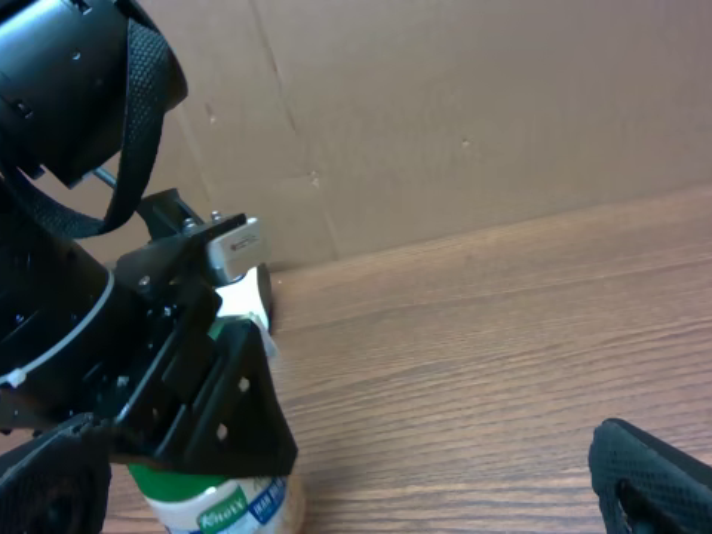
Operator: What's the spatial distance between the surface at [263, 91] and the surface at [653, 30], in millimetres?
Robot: They're about 433mm apart.
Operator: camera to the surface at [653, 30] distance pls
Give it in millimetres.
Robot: Around 496mm.
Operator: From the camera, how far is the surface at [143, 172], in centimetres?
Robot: Estimated at 17.0cm.
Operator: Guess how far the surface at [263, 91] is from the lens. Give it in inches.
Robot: Close to 22.7in.
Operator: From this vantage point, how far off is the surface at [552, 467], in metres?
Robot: Estimated at 0.287m.
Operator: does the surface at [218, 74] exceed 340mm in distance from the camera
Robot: Yes.
